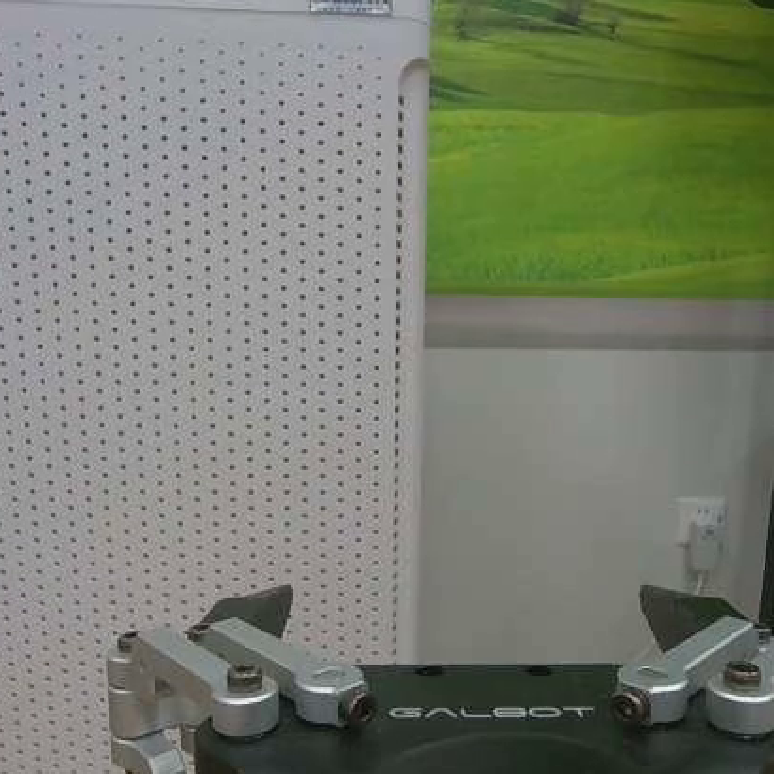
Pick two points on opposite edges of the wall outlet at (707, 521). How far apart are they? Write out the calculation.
Physical size ≈ 8.3 cm
Endpoints: (678, 521), (725, 521)
Size in the image = 725 − 678 = 47 px
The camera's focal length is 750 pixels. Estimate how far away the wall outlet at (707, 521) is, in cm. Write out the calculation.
Distance from the camera = focal length × physical size ÷ size in the image = 750 × 8.3 ÷ 47 = 132.4 cm
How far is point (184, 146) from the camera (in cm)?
64.7
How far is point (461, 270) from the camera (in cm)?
119.4
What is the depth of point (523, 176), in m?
1.170
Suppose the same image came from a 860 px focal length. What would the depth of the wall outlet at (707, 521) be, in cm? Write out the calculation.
Distance from the camera = focal length × physical size ÷ size in the image = 860 × 8.3 ÷ 47 = 151.9 cm
